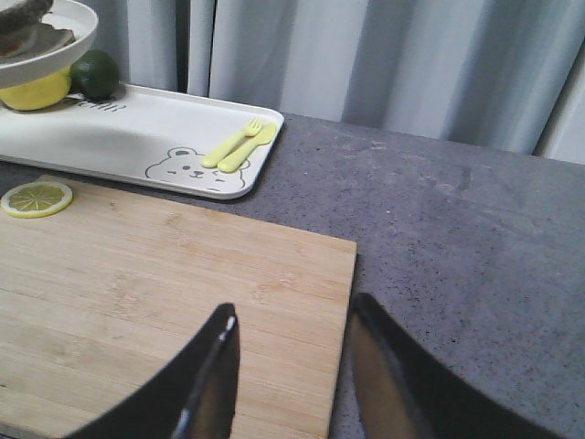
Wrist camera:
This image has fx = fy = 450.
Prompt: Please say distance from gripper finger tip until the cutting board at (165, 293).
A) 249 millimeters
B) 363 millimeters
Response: A)

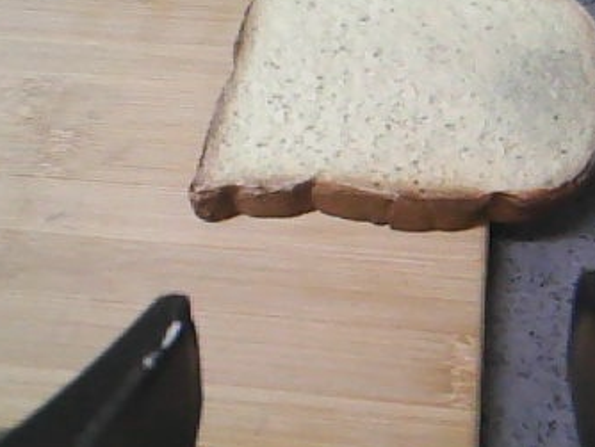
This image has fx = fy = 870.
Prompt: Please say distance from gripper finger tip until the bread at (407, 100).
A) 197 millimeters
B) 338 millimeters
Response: A)

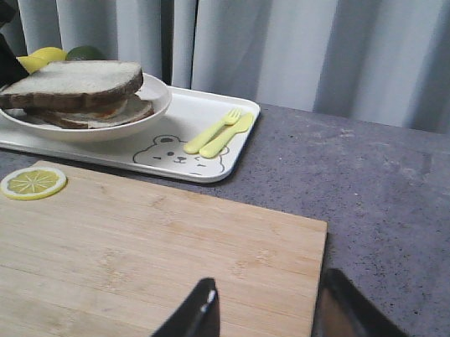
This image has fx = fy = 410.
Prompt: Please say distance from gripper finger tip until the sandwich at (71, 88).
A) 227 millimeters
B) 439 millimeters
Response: B)

